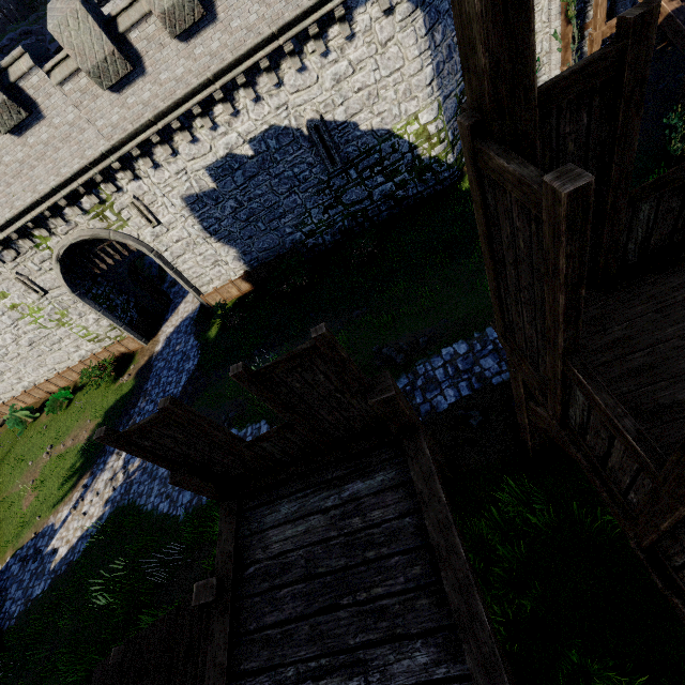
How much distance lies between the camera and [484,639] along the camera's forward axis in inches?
124

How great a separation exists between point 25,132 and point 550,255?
58.6ft

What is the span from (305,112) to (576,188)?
1520cm

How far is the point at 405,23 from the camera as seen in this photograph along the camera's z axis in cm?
1221

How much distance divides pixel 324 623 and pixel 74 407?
2252 centimetres

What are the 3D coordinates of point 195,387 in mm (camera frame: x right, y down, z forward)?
(-6855, 2119, 15953)

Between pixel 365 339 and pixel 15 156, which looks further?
pixel 15 156

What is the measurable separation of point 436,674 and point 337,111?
16373mm

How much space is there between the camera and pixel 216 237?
1678cm

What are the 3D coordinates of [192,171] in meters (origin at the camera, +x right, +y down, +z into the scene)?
(-6.39, -7.26, 14.56)

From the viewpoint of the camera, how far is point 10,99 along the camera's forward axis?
11.3 meters

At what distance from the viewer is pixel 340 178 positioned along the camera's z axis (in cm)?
1570

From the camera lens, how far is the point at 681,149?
11016 mm

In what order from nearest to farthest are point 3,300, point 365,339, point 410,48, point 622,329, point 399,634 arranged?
1. point 622,329
2. point 399,634
3. point 365,339
4. point 410,48
5. point 3,300

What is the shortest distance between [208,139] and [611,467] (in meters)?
16.3

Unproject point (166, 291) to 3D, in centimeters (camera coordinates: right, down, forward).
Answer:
(-1232, -356, 2397)

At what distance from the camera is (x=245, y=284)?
1877 centimetres

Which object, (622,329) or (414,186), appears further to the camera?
(414,186)

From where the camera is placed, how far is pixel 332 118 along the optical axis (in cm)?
1395

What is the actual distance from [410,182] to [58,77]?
13.7 metres

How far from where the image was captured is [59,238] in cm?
1563

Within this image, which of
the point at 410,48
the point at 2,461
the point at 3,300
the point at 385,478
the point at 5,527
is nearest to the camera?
the point at 385,478

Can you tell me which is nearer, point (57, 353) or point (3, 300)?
point (3, 300)
